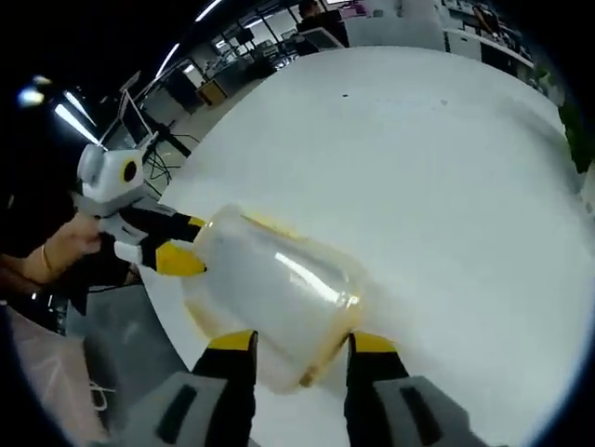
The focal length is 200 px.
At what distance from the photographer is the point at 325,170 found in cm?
25.6

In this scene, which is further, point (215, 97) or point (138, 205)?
point (215, 97)

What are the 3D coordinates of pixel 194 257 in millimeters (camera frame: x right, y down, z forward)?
(-95, 18, 159)

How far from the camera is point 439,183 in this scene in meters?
0.179

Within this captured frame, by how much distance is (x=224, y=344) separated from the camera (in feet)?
0.281

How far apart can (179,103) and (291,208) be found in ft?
18.883

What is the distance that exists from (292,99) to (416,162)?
0.377 metres

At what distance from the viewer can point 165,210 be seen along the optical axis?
202 mm

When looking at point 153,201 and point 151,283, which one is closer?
point 153,201

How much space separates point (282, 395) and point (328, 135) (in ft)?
1.197

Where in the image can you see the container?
(279, 284)

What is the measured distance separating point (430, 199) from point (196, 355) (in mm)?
369

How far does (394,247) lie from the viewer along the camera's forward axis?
178 mm

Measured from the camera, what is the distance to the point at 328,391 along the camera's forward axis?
14.4cm

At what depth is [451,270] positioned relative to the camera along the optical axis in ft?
0.469

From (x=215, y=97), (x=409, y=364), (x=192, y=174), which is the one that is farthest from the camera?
(x=215, y=97)

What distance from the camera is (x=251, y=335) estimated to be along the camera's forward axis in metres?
0.098

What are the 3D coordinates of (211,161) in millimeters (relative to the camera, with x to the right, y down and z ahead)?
(-224, -194, 436)
